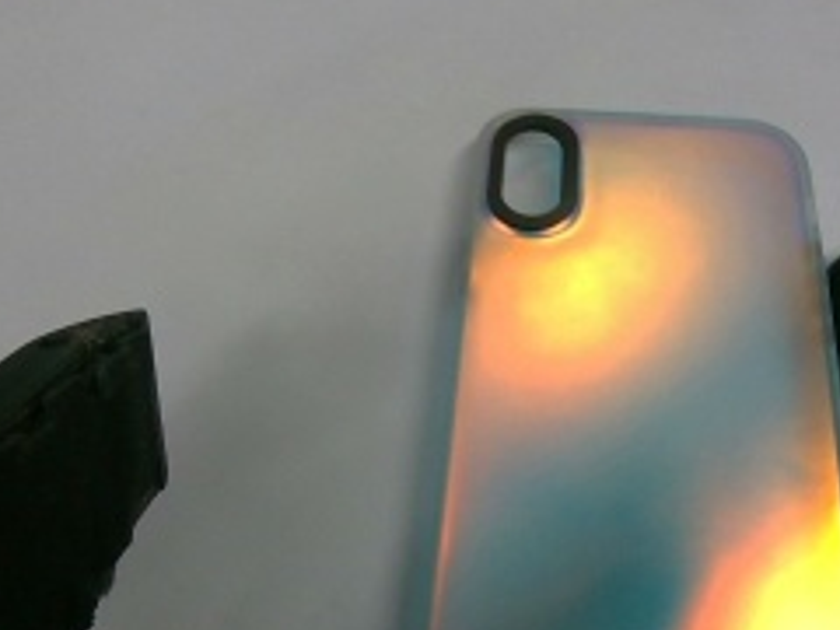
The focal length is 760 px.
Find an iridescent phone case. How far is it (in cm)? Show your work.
Location: (649, 582)
Opposite edges: (453, 423), (838, 423)
Size in pixels = 838 - 453 = 385 px
Real size ~ 7.3 cm
Depth = focal length * real size / size in pixels = 760 * 7.3 / 385 = 14.4 cm
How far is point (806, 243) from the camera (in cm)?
16.8
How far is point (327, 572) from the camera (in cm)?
13.9
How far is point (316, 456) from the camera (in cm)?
14.9
